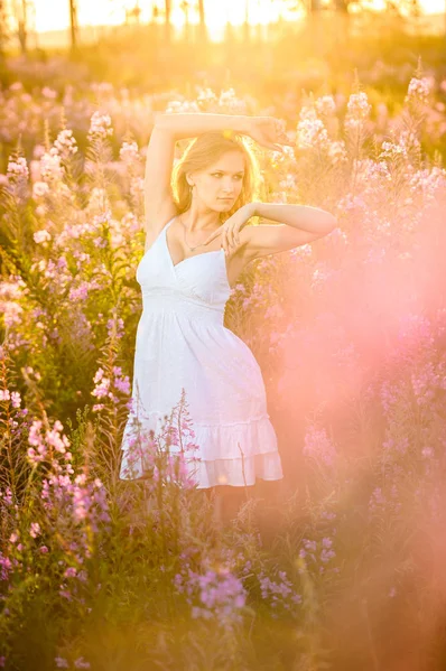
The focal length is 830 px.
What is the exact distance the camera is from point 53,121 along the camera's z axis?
1645cm

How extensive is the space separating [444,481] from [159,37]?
37546 mm

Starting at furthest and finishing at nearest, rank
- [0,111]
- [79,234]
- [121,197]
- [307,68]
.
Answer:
[307,68] → [0,111] → [121,197] → [79,234]

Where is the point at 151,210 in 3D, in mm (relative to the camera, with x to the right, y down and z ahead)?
(-330, -582, 3865)

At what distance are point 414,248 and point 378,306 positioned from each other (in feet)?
2.22

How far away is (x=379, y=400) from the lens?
3.98 m

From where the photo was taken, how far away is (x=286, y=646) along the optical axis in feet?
8.89

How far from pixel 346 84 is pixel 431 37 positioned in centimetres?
1839

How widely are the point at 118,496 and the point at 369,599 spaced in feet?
3.26

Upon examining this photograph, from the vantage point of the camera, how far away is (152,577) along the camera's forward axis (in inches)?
106

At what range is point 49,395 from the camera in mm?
4817

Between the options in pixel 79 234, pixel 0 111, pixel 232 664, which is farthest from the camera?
pixel 0 111

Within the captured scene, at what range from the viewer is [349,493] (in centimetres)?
341

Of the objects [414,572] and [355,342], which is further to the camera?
[355,342]

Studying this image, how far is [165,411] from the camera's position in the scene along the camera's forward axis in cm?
354

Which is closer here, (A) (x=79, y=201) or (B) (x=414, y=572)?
(B) (x=414, y=572)

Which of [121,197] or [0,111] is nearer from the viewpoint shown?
[121,197]

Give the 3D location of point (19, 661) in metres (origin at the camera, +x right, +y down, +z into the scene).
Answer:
(-0.62, 1.00, 2.55)

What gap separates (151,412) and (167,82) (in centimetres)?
2034

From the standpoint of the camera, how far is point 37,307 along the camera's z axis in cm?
516

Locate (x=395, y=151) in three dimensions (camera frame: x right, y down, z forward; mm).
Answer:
(913, -976, 4421)

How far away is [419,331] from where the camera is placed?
3574 millimetres

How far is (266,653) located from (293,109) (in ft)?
43.9
